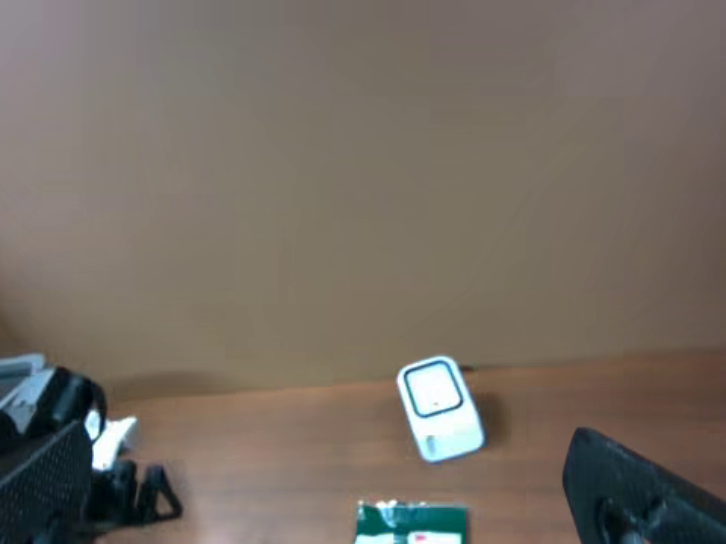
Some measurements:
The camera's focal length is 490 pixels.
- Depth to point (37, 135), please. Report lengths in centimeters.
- 72.8 cm
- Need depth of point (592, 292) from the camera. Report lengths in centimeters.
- 72.3 cm
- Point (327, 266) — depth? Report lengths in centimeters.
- 77.2 cm
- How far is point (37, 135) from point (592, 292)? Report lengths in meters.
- 0.872 m
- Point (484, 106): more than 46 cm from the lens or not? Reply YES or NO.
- YES
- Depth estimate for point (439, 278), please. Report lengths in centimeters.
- 75.1 cm
